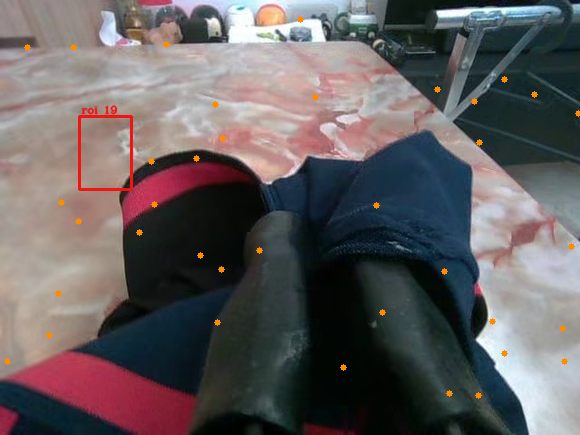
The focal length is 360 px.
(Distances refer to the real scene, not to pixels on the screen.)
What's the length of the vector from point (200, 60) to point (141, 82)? 0.110 m.
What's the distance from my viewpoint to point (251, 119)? 0.366 m.
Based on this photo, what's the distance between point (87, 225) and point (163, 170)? 0.113 m.
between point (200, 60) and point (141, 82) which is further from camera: Point (200, 60).
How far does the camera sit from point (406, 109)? 0.396 m.
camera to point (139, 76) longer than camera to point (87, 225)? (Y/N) Y.
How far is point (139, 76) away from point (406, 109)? 0.338 m.
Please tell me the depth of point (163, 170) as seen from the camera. 0.159 m.
